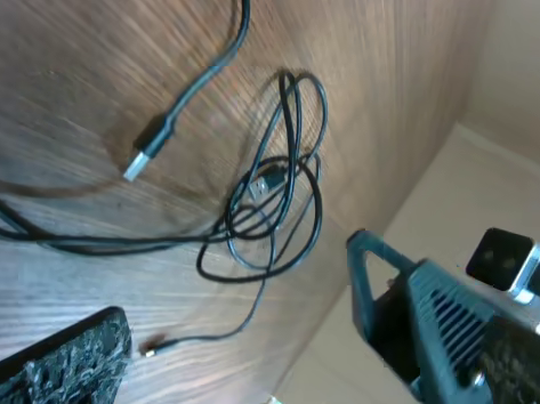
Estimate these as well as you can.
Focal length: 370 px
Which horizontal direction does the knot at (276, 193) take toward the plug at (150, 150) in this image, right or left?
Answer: left
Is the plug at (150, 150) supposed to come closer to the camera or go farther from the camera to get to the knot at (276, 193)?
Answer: farther
